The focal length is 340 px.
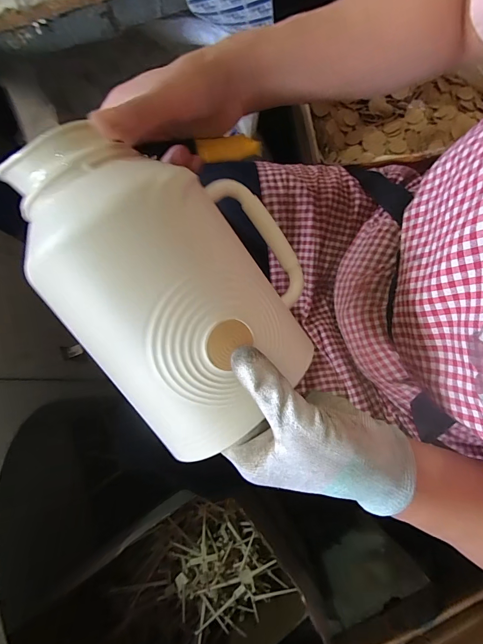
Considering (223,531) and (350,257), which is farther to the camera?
(223,531)

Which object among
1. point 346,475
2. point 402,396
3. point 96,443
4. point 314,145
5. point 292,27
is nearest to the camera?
point 346,475

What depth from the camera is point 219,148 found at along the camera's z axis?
290 millimetres

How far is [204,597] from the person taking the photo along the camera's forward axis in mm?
569

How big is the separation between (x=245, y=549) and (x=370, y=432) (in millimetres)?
521

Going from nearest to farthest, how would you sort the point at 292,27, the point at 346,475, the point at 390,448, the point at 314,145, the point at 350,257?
1. the point at 346,475
2. the point at 390,448
3. the point at 292,27
4. the point at 350,257
5. the point at 314,145

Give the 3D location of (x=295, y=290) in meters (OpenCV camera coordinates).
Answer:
(0.048, -0.028, 0.298)

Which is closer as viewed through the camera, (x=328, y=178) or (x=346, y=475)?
(x=346, y=475)

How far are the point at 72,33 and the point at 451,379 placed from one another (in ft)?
1.851

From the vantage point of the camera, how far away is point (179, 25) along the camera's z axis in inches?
20.91

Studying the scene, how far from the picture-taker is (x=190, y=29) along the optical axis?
21.20 inches

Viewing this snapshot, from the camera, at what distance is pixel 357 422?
0.215 m

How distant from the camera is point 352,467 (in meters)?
0.200

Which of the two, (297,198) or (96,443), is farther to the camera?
(96,443)

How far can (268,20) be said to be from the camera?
459mm

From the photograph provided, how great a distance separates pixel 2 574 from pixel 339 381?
0.668 meters

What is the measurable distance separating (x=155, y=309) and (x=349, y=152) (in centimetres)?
58.2

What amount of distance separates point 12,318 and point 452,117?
851 millimetres

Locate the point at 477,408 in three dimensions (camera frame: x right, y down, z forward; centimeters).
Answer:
(15.8, 5.7, 21.9)

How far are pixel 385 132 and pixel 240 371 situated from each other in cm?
61.0

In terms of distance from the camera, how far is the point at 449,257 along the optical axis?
8.77 inches

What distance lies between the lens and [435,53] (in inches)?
11.12

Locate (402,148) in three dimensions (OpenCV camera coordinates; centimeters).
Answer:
(29.4, -31.5, 59.7)
